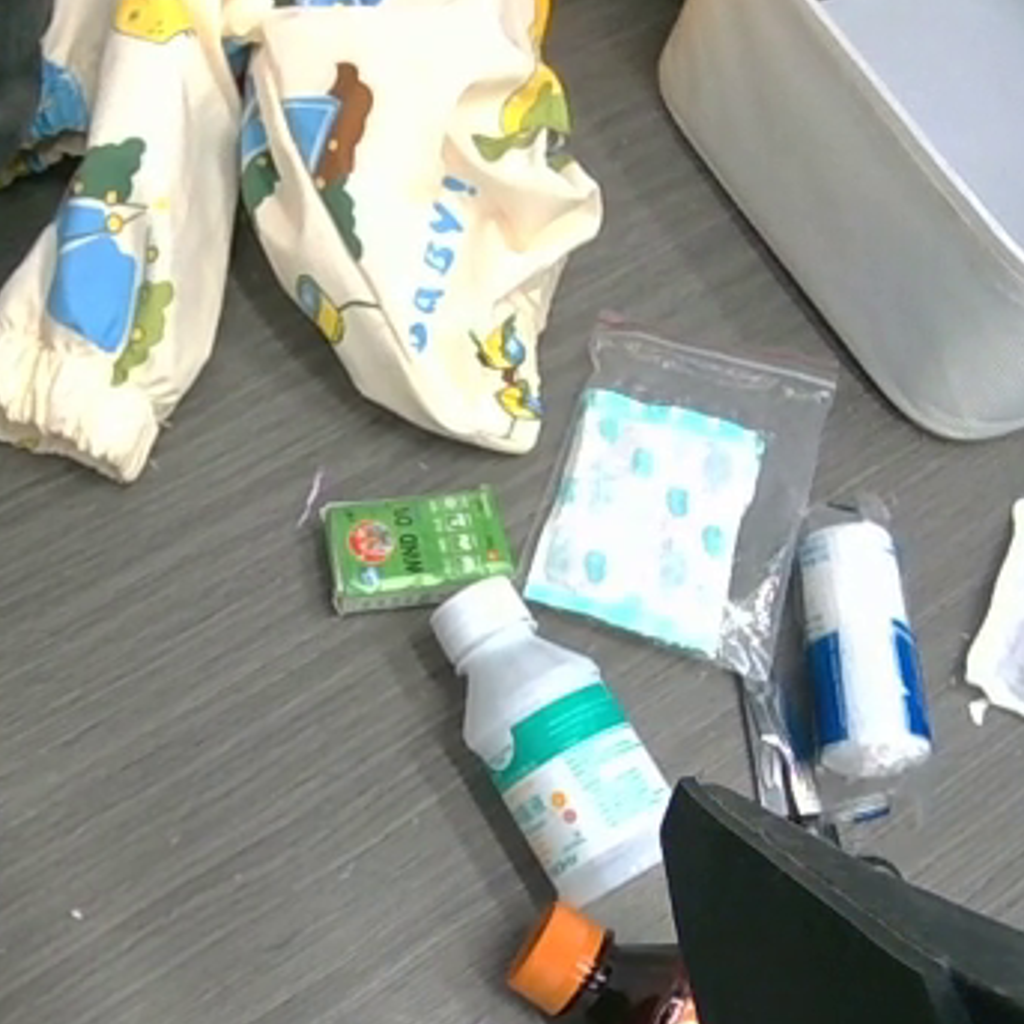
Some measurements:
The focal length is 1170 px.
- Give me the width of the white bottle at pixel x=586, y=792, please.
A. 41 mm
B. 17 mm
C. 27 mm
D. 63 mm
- A.
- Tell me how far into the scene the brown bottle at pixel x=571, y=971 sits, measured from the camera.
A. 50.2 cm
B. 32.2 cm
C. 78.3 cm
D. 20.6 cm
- B.
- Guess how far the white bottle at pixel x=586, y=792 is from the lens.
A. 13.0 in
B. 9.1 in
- A.
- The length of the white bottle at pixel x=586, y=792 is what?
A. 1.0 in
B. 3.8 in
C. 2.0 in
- B.
